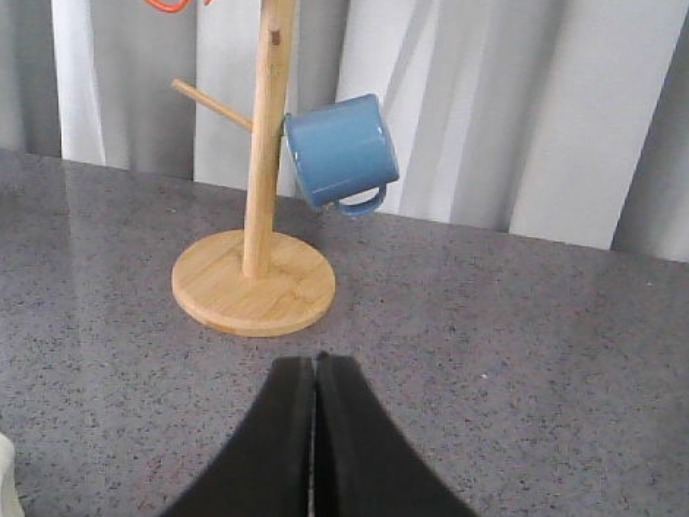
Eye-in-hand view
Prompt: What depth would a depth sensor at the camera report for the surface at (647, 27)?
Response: 58.0 centimeters

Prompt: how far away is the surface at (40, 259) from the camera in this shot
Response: 57.5 centimeters

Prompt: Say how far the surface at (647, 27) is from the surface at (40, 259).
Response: 51.9 centimeters

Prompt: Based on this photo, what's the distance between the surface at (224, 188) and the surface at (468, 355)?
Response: 30.0 centimeters

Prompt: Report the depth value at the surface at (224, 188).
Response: 70.8 centimeters

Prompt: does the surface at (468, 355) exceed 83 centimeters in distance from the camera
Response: no

